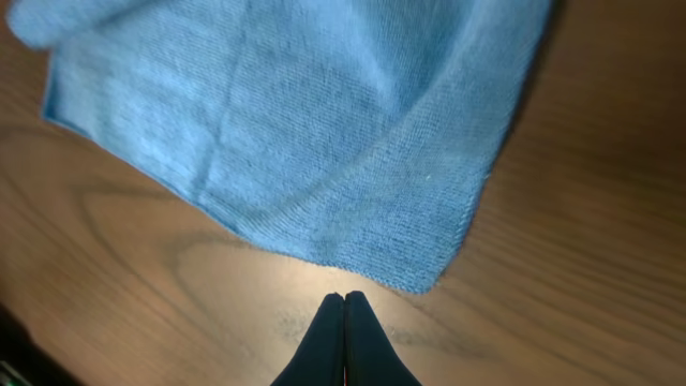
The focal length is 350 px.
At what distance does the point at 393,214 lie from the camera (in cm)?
16.3

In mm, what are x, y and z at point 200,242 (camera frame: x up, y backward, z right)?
(-32, -216, -86)

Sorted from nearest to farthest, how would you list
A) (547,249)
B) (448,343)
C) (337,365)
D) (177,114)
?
1. (337,365)
2. (547,249)
3. (448,343)
4. (177,114)

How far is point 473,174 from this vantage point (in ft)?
0.486

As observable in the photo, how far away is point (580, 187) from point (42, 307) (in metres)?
0.400

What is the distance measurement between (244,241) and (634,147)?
18.6 cm

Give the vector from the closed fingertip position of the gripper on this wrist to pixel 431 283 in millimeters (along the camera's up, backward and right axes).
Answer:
(-8, -68, 43)

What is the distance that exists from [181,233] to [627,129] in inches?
9.16

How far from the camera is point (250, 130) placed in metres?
0.187

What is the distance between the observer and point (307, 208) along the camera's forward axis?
0.177 metres

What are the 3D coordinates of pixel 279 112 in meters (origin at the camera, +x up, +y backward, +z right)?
(0.041, -0.179, -0.031)

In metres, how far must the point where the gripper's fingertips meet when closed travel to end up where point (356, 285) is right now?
0.086

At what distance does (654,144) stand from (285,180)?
154 mm

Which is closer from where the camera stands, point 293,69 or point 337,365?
point 337,365

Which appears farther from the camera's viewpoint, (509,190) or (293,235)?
(293,235)

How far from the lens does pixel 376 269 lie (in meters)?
0.169

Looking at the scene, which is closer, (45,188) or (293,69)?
(293,69)

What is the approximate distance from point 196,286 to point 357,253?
117mm

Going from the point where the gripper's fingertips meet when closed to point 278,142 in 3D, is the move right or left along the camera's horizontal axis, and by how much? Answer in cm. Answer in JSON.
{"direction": "left", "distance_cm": 3.2}

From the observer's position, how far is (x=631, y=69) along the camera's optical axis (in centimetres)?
12.4

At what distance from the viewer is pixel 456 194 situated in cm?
15.2

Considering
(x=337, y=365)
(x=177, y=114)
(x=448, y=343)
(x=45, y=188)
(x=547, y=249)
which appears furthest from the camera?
(x=45, y=188)

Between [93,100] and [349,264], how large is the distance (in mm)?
204

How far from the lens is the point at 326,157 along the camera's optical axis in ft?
0.564

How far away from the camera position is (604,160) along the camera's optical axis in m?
0.131

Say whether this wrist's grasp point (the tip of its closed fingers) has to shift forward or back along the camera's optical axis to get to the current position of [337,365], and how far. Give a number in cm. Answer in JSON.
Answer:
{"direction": "back", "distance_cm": 3.0}

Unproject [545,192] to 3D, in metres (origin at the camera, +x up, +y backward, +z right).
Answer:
(0.000, -0.141, 0.083)
